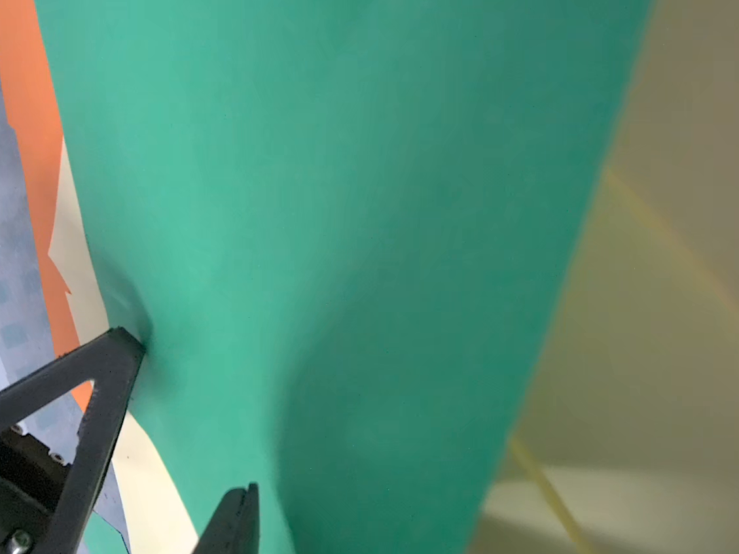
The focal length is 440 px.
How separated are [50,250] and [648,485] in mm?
266

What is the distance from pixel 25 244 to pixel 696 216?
331mm

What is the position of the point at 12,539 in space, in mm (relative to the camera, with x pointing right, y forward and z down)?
(-112, 123, 77)

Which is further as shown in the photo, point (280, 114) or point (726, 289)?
point (280, 114)

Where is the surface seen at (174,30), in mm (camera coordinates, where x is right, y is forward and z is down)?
(-42, 88, -49)

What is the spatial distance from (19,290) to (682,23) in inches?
15.78

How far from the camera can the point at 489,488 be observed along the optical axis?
87 millimetres

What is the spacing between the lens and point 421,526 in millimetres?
97

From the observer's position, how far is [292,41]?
0.239ft

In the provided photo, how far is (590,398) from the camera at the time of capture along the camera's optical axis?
7.0 cm

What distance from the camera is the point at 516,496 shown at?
0.084 m

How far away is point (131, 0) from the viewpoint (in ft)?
0.307

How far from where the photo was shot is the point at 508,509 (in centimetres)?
8.5

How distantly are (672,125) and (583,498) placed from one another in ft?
0.172

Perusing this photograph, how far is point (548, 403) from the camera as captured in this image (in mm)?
76

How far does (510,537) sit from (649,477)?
29 mm

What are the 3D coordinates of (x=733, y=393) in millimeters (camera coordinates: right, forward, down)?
(42, 59, 13)

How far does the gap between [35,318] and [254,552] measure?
0.316 meters

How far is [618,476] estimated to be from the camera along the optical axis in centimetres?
7.1
